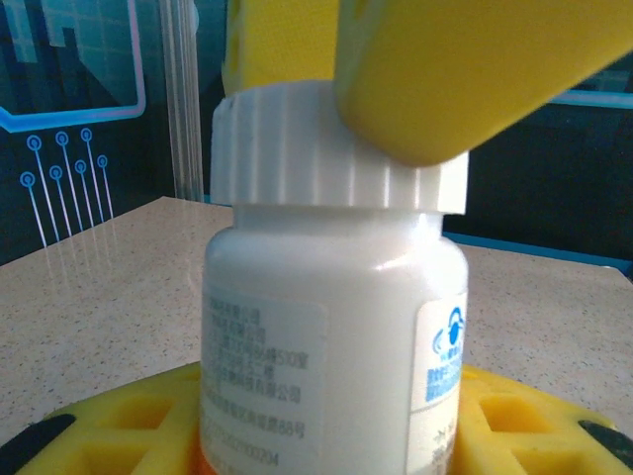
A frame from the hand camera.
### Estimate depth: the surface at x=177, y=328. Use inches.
13.6in

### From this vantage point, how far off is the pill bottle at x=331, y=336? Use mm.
47mm

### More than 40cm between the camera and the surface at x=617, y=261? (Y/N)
Y

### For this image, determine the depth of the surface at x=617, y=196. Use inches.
21.0in

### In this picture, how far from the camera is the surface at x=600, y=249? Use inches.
22.2in

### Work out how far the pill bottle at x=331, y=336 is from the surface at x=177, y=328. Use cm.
33.1cm

